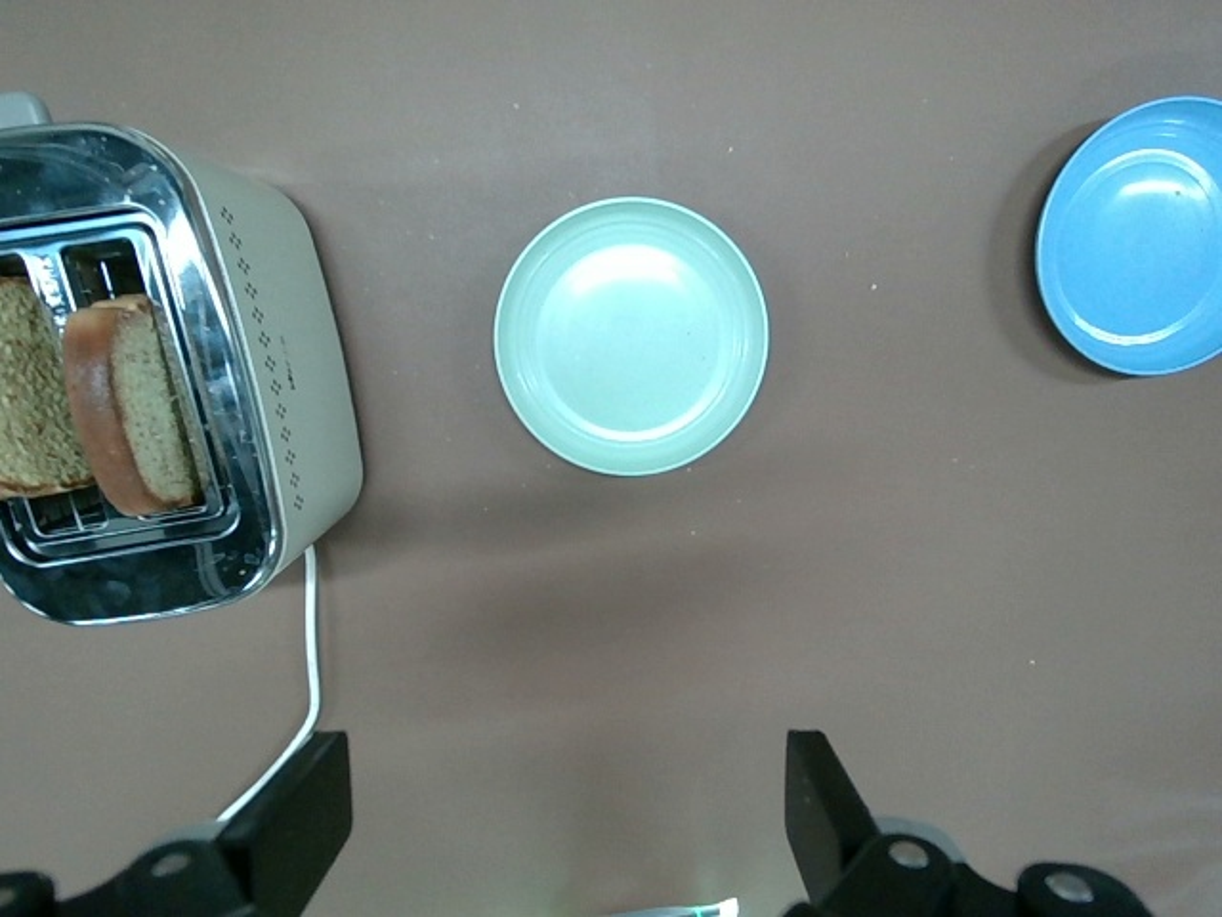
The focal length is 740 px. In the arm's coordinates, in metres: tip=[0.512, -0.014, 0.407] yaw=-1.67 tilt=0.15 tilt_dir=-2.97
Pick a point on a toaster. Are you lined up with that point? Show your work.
Toaster: pixel (111, 214)
Spot straight below the gripper: (580, 426)
Error right in the picture: about -0.218 m
Error up in the picture: about 0.140 m
Picture right, in the arm's axes = (cos(yaw), sin(yaw)) = (cos(-1.67), sin(-1.67)) = (-0.099, -0.995)
Picture up, in the arm's axes = (-sin(yaw), cos(yaw)) = (0.995, -0.099)
Move = error right * picture right + error up * picture up = -0.218 * (-0.099, -0.995) + 0.140 * (0.995, -0.099) = (0.161, 0.203) m
New position = tip + move = (0.512, -0.014) + (0.161, 0.203) = (0.673, 0.189) m
Length of the move = sqrt(0.161^2 + 0.203^2) = 0.259 m
Lined up (within 0.02 m)? 0.259 >= 0.02, so no
